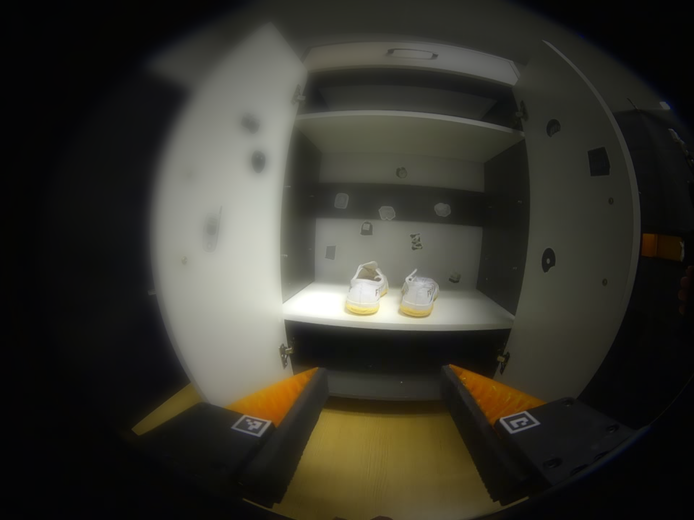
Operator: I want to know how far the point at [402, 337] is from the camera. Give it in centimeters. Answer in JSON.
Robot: {"value_cm": 63.1}
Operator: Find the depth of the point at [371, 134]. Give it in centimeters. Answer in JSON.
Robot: {"value_cm": 47.1}
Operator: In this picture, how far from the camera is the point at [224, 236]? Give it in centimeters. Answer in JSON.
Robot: {"value_cm": 26.5}
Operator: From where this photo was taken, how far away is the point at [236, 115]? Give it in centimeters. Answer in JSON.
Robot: {"value_cm": 21.8}
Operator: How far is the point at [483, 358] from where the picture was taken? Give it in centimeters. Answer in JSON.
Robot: {"value_cm": 43.4}
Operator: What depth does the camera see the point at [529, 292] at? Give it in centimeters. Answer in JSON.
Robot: {"value_cm": 30.0}
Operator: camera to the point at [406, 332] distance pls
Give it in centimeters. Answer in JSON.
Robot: {"value_cm": 62.6}
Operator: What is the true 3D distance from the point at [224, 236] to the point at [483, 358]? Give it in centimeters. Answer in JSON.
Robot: {"value_cm": 58.7}
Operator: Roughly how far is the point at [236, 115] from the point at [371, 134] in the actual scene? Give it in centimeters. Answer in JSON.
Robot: {"value_cm": 34.8}
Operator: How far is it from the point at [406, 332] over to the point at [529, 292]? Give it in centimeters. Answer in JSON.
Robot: {"value_cm": 39.6}
